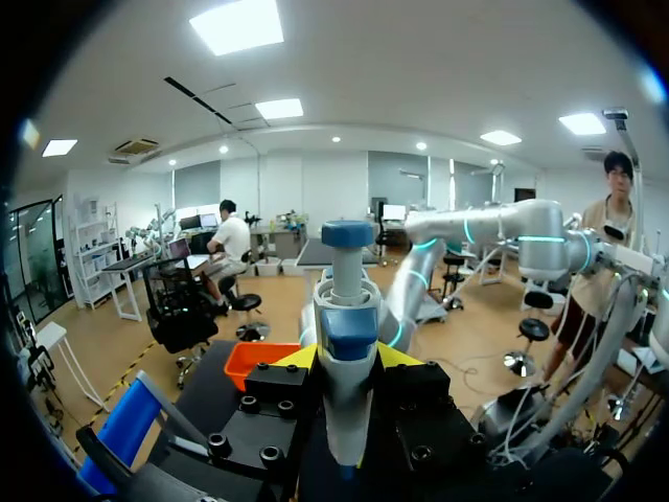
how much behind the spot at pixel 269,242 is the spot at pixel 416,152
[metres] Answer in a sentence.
Relative to the camera, the spot at pixel 416,152 is deeper than the spot at pixel 269,242 by 0.74 meters.
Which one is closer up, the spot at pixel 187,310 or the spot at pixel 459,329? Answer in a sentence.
Between the spot at pixel 187,310 and the spot at pixel 459,329, the one more in the foreground is the spot at pixel 187,310.
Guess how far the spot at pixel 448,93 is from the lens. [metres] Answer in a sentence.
Looking through the camera, the spot at pixel 448,93 is about 1.86 meters away.
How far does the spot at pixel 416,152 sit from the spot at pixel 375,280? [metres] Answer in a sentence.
The actual distance between the spot at pixel 375,280 and the spot at pixel 416,152 is close to 3.47 meters.
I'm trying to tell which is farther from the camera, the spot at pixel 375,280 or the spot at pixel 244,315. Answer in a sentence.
Between the spot at pixel 375,280 and the spot at pixel 244,315, the object deeper in the scene is the spot at pixel 375,280.
